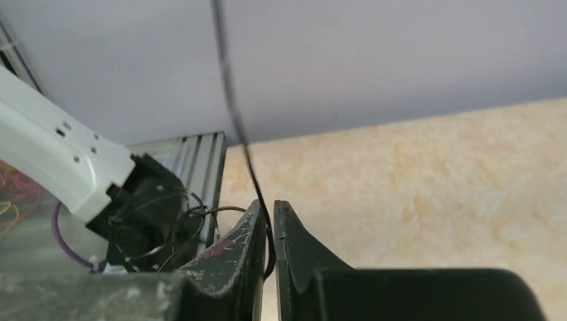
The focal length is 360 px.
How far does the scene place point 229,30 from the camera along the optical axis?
22.17 inches

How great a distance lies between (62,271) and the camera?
1.482ft

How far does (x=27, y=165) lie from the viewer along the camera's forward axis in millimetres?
307

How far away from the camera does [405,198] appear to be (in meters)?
0.472

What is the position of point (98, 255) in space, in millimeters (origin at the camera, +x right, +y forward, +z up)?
(-242, 465, -123)

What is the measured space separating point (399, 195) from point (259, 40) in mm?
322

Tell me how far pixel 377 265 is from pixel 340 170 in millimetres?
174

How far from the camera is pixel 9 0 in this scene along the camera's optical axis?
0.522 m

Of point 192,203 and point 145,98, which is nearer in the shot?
point 192,203

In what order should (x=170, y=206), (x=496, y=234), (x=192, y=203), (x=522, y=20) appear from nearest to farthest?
(x=170, y=206)
(x=496, y=234)
(x=192, y=203)
(x=522, y=20)

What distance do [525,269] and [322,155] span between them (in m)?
0.304

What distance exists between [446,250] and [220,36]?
1.457 feet

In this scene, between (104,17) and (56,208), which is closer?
(56,208)

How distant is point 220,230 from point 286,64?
29.5cm

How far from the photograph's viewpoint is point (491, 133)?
0.554m

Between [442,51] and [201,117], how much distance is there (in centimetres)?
43.0

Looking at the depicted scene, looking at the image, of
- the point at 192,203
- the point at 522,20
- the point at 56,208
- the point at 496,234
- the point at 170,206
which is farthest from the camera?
the point at 522,20

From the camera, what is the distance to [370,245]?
0.421 m

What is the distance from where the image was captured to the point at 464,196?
1.508 ft

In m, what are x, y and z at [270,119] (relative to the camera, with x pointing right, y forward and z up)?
(-0.024, 0.660, 0.075)

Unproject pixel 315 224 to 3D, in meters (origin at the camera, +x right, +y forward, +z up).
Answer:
(0.041, 0.461, -0.082)

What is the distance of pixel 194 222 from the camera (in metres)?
0.487

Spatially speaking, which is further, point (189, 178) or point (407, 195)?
point (189, 178)
